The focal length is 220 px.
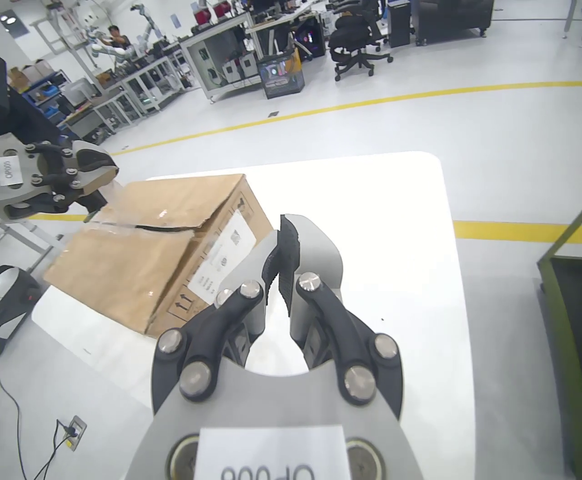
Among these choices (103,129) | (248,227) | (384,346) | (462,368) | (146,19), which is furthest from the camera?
(103,129)

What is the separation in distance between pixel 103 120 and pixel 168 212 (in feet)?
19.919

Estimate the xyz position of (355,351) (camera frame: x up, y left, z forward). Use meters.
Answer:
(-0.036, -0.023, 0.065)

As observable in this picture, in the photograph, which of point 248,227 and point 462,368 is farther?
point 248,227

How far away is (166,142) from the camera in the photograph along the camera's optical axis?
2.964 m

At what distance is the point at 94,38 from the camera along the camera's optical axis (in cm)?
372.7

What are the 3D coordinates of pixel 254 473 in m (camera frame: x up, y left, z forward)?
(-0.051, 0.005, 0.044)

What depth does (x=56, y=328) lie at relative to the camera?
0.504m

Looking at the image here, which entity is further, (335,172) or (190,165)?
(190,165)

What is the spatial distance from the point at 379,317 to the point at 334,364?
277 millimetres

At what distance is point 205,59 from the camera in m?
3.083

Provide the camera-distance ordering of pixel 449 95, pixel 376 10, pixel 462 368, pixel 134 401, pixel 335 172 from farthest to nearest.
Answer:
pixel 376 10
pixel 449 95
pixel 134 401
pixel 335 172
pixel 462 368

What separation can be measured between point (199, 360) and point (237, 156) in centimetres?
216.5

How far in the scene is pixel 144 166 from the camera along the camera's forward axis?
2699 millimetres

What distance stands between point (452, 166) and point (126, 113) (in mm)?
5900

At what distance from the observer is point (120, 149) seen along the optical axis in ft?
11.704

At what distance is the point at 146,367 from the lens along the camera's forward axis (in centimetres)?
36.6

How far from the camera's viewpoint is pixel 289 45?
2.783 m

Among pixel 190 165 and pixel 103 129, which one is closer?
pixel 190 165

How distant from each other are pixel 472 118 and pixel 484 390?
5.397ft

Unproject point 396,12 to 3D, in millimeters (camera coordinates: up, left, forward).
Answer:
(2735, -1454, 2415)

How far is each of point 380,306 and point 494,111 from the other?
1956 mm

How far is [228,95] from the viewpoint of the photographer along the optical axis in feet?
11.377
